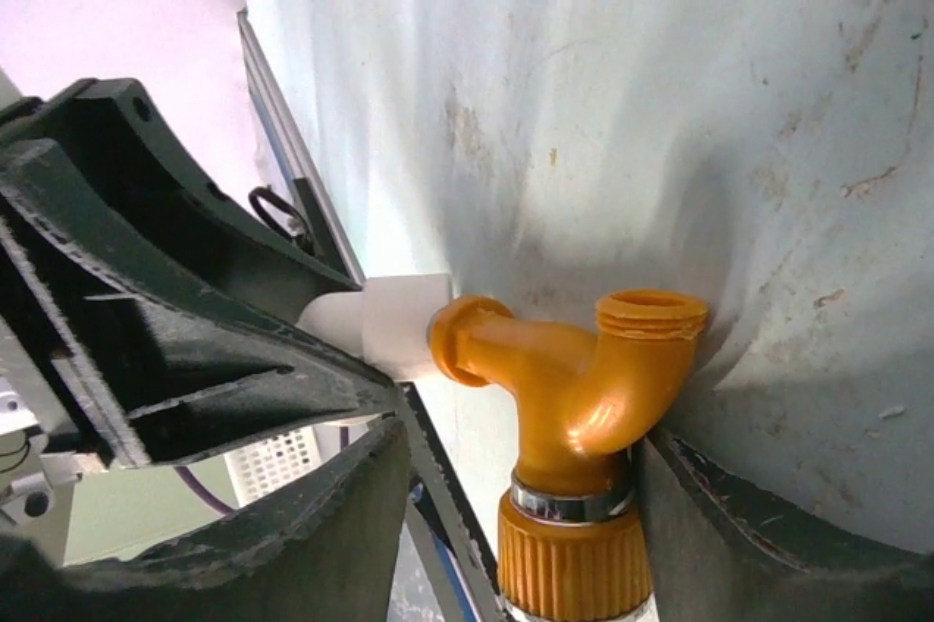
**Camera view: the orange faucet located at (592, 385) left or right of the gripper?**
Right

